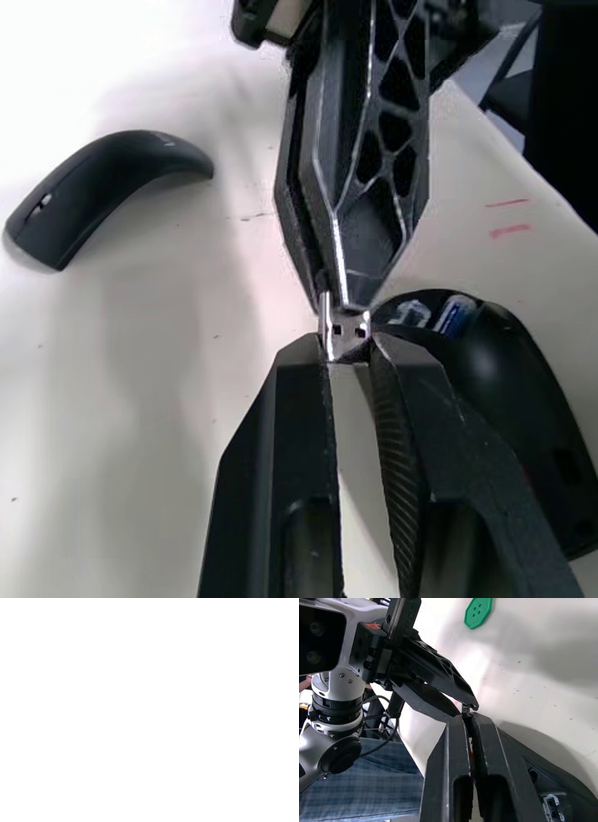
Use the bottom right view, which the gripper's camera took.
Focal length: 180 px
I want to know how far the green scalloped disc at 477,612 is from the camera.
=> Approx. 9.6 inches.
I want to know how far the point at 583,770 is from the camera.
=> Approx. 5.0 inches.
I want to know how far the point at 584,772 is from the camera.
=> Approx. 5.0 inches.
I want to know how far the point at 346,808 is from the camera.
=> Approx. 23.6 inches.
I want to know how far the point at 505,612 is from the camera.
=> Approx. 8.4 inches.
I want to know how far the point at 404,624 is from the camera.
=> Approx. 4.9 inches.
